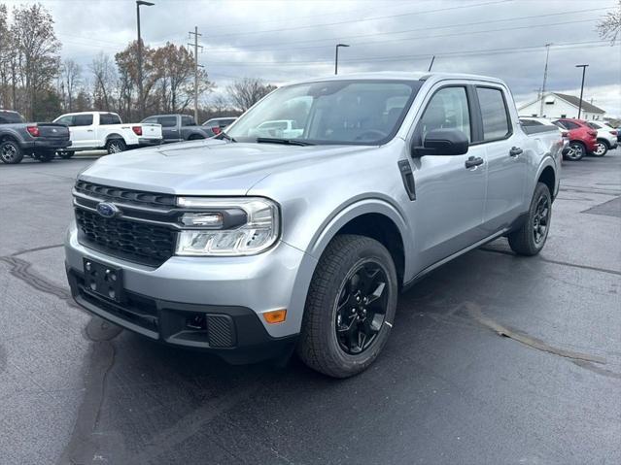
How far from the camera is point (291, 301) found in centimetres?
258

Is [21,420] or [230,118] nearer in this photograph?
[21,420]

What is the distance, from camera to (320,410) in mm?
2813

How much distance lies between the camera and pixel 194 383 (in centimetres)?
306

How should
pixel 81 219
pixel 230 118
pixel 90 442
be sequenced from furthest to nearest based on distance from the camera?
pixel 230 118
pixel 81 219
pixel 90 442

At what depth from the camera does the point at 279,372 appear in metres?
3.20

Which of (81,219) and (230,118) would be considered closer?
(81,219)

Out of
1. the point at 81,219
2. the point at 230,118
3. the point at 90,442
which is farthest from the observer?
the point at 230,118

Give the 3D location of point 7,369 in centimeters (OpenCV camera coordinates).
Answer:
(-183, 83, 319)

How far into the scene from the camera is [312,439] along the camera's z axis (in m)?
2.56

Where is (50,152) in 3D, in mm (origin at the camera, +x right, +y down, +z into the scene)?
(-9125, -2791, 18554)

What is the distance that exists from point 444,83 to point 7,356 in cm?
358

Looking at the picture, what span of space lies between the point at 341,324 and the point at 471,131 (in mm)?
2221

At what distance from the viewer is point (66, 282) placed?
4771mm

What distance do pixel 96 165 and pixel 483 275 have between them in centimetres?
370

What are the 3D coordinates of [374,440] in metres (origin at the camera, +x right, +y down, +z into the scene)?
(0.31, 1.00, 2.56)

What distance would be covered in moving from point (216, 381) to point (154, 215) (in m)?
1.10

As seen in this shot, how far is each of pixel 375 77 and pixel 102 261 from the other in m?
2.47

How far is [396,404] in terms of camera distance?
2870 mm

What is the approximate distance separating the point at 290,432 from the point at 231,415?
1.12 ft

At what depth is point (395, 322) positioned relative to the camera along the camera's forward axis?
3.99 meters

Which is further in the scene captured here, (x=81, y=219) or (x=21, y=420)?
(x=81, y=219)

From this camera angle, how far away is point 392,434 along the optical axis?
260 centimetres
